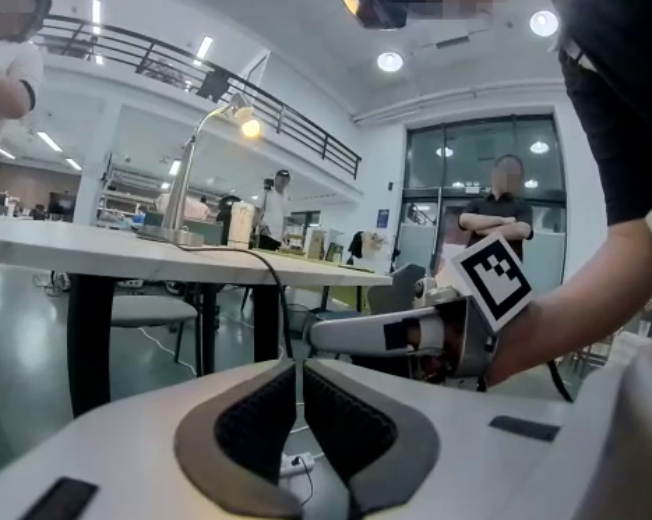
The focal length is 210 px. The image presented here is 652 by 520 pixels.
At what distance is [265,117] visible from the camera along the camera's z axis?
343.6 centimetres

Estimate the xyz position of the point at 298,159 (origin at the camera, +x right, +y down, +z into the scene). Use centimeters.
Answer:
(-51.0, -195.4, 383.1)

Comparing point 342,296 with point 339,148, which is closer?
point 342,296

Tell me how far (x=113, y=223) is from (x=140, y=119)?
159.9 cm

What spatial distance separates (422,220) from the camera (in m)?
4.59

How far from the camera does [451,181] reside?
4270 millimetres

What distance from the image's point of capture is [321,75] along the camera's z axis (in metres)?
4.09

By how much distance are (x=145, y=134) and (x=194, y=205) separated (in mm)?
3749

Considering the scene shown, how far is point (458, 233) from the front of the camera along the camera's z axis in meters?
4.03

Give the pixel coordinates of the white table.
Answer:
[23,236]

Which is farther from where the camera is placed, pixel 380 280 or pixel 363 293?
pixel 363 293

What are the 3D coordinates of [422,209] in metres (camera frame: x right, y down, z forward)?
(2.206, -1.132, 4.611)

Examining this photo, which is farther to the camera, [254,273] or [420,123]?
[420,123]

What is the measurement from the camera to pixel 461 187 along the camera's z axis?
4060 millimetres

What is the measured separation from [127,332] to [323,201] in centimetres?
559.2

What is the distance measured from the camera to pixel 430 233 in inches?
175.01

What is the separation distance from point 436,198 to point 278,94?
4015 millimetres

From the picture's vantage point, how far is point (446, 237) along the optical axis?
420.1cm
